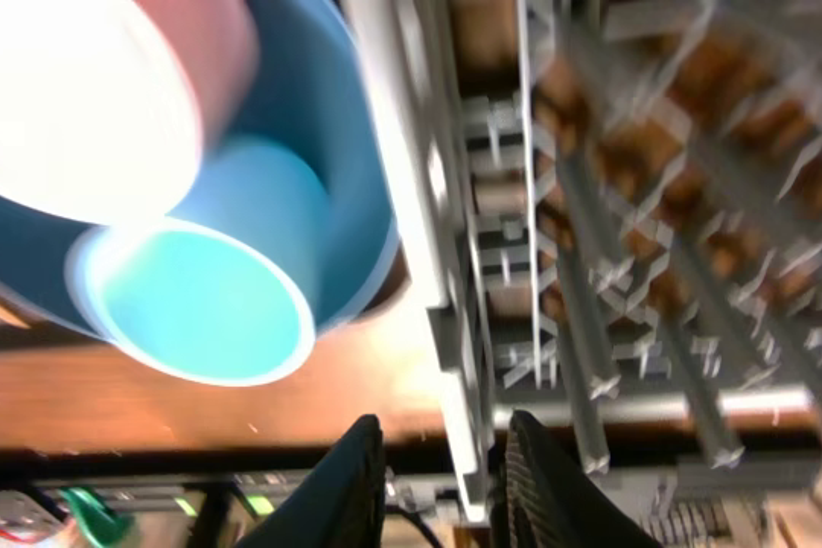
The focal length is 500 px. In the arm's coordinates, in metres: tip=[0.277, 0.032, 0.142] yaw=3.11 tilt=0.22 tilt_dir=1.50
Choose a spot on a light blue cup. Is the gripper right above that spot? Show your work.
Light blue cup: pixel (192, 283)
Going straight down, the gripper lands at: (436, 285)
Offset right in the picture ≈ -0.098 m
Offset up in the picture ≈ -0.038 m
Picture right, in the arm's axes = (cos(yaw), sin(yaw)) = (cos(3.11), sin(3.11)) = (-1.000, 0.032)
Picture up, in the arm's axes = (-sin(yaw), cos(yaw)) = (-0.032, -1.000)
Move = offset right * picture right + offset up * picture up = -0.098 * (-1.000, 0.032) + (-0.038) * (-0.032, -1.000) = (0.099, 0.035) m
Target = tip + move = (0.277, 0.032) + (0.099, 0.035) = (0.376, 0.067) m
Length of the move = sqrt(0.099^2 + 0.035^2) = 0.105 m
Lined up (within 0.02 m)? 0.105 >= 0.02, so no
